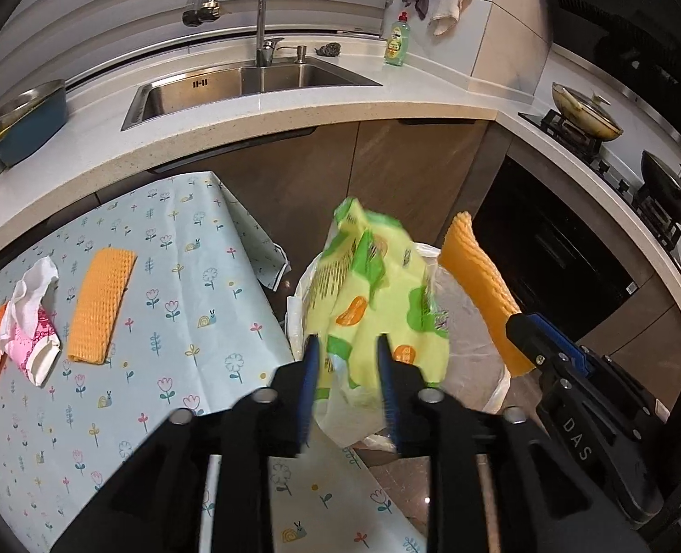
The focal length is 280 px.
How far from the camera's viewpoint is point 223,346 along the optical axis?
225 mm

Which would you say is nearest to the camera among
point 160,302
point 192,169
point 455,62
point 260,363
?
point 260,363

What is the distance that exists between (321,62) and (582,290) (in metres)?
1.095

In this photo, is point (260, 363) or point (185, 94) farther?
point (185, 94)

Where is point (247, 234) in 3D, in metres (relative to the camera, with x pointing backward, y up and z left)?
(-0.509, 0.079, 0.175)

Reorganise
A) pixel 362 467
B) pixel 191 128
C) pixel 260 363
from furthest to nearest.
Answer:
pixel 191 128 → pixel 260 363 → pixel 362 467

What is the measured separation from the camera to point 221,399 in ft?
0.648

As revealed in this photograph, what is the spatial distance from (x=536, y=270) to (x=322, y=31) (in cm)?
116.7

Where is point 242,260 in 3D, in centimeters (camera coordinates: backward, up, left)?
(-28.9, 1.7, 10.4)

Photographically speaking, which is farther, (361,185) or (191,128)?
(361,185)

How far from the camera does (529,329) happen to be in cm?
13.4

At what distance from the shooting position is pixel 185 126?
1.120 ft

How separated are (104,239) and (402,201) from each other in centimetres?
74.1

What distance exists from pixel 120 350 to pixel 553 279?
3.459ft

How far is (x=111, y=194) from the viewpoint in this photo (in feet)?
1.073

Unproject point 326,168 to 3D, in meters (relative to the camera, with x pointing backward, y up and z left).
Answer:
(-0.563, 0.226, 0.029)

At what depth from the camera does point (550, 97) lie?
2.725 ft

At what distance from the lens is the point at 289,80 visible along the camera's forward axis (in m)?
0.725

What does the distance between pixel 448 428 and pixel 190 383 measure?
0.212 m

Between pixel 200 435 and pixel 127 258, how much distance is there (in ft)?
0.919

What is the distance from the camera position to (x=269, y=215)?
57.9 cm

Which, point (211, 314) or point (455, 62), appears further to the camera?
point (455, 62)

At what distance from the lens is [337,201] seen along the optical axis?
0.662 m
